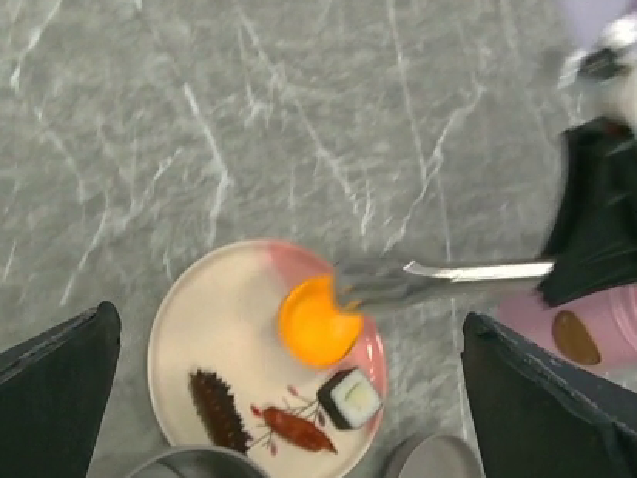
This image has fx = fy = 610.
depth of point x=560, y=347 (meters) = 0.572
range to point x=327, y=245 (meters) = 0.564
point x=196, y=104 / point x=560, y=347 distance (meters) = 0.408
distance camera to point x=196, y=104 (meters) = 0.545
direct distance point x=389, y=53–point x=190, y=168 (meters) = 0.301
